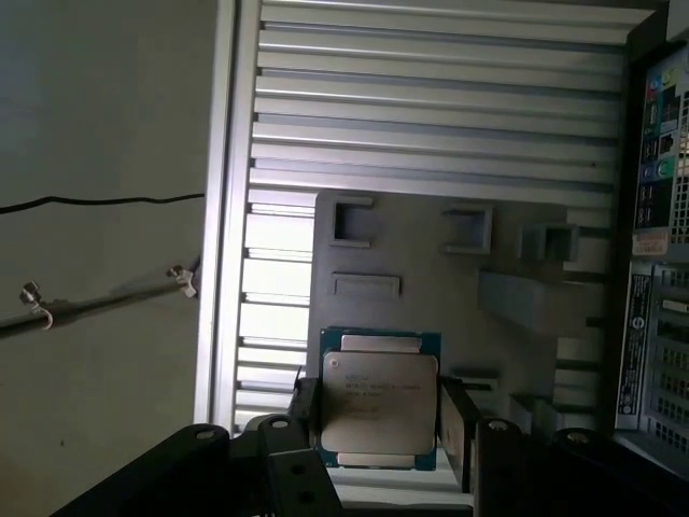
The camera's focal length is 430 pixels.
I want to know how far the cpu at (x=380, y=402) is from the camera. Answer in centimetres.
16 centimetres.
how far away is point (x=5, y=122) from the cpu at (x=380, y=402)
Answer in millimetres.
1510 millimetres.
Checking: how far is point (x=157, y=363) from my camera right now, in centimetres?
122 centimetres.
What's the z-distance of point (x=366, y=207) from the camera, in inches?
14 inches.
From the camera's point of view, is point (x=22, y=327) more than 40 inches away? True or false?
False.
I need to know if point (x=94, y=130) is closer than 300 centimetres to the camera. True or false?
True.
